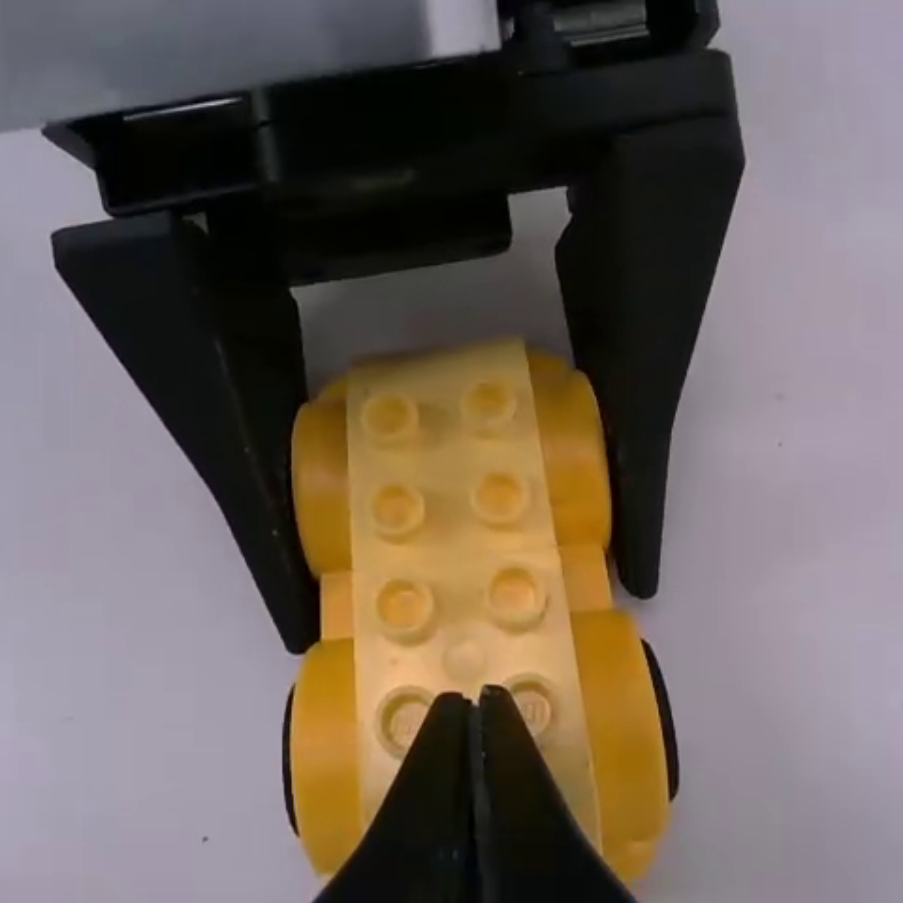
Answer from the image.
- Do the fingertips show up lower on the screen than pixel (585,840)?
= no
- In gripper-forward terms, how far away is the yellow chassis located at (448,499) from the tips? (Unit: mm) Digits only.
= 31
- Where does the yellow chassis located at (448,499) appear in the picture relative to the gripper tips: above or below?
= above
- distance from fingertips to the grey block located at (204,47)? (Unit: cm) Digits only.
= 8.0
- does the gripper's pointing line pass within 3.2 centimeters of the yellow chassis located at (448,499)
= yes
